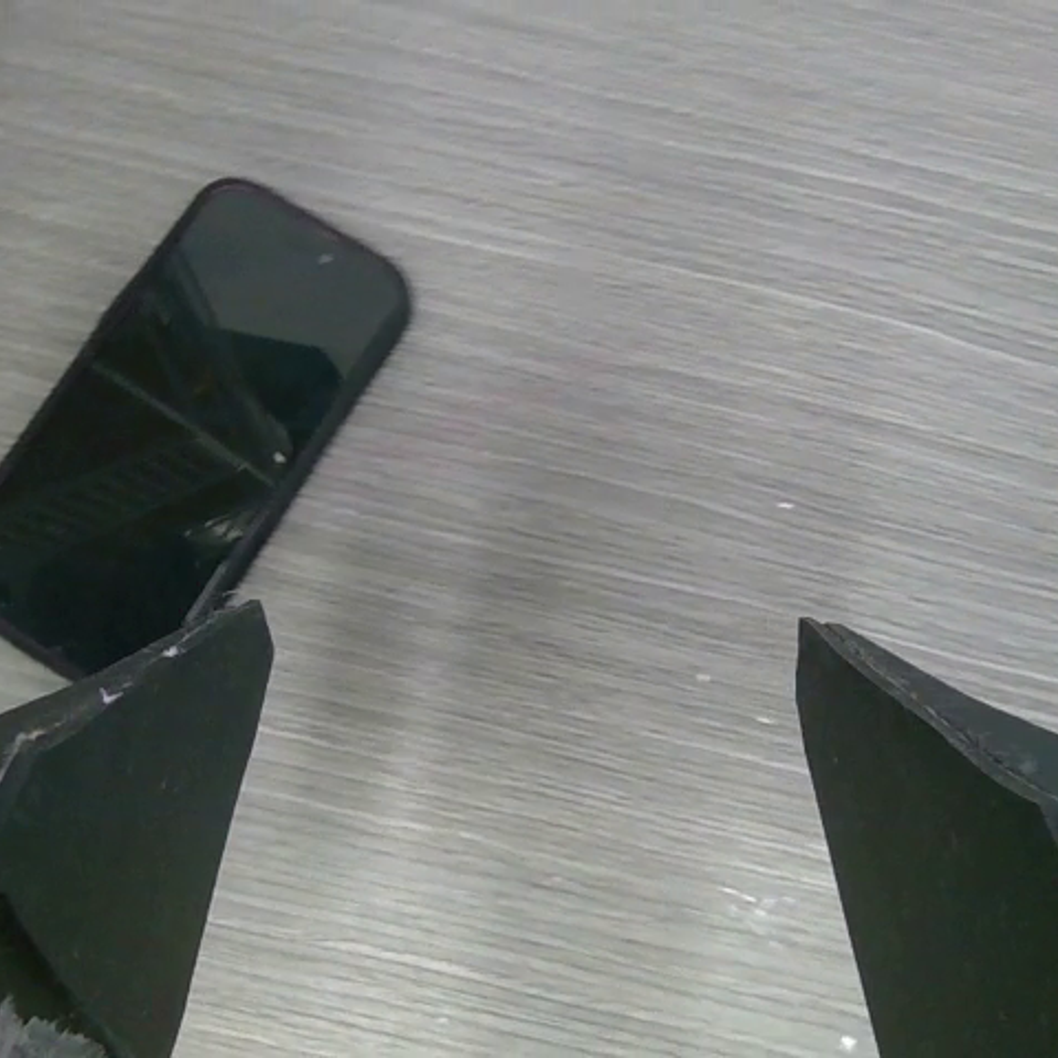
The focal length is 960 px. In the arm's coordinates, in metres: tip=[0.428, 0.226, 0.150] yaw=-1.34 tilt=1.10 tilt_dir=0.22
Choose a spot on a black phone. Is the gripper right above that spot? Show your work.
Black phone: at (122, 519)
Spot straight below the gripper: (529, 688)
Offset right in the image ≈ -0.117 m
Offset up in the image ≈ 0.047 m
Image right, in the arm's axes = (cos(yaw), sin(yaw)) = (cos(-1.34), sin(-1.34)) = (0.229, -0.973)
Image up, in the arm's axes = (-sin(yaw), cos(yaw)) = (0.973, 0.229)
Move = offset right × image right + offset up × image up = -0.117 × (0.229, -0.973) + 0.047 × (0.973, 0.229) = (0.019, 0.125) m
Goal = tip + move = (0.428, 0.226) + (0.019, 0.125) = (0.447, 0.351) m
Length of the move = √(0.019² + 0.125²) = 0.126 m
Lined up (within 0.02 m)? 0.126 ≥ 0.02, so no
